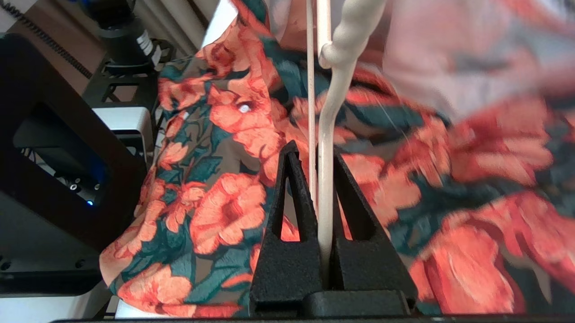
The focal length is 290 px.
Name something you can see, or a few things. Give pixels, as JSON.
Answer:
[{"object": "hanger wire", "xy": [326, 134]}]

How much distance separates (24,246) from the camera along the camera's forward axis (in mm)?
336

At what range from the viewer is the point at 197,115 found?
1.361ft

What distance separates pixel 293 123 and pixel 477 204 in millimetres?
202

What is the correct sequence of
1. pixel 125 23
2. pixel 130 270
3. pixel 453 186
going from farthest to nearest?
pixel 125 23
pixel 130 270
pixel 453 186

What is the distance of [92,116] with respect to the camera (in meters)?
0.37

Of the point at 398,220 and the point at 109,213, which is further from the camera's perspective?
the point at 109,213

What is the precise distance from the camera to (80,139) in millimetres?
353

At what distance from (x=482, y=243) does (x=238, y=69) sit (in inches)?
14.41

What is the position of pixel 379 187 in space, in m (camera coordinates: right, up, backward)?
(0.080, -0.022, -0.253)

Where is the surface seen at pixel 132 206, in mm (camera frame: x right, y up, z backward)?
(-239, -67, -439)

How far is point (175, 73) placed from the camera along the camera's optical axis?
19.81 inches

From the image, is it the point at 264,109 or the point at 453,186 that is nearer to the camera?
the point at 453,186

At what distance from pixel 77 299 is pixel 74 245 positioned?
0.07 m

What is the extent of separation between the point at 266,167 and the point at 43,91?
0.802 feet

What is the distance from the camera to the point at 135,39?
0.56m

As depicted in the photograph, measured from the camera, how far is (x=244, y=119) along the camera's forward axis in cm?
37.5

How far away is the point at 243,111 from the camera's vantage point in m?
0.38
